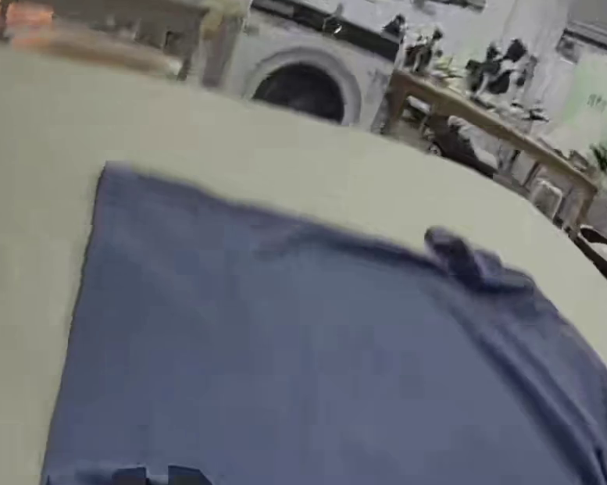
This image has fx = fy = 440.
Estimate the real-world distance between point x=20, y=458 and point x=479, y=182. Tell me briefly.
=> 131.4 centimeters or so.
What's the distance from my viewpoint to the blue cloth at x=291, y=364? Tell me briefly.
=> Roughly 31.2 centimeters.
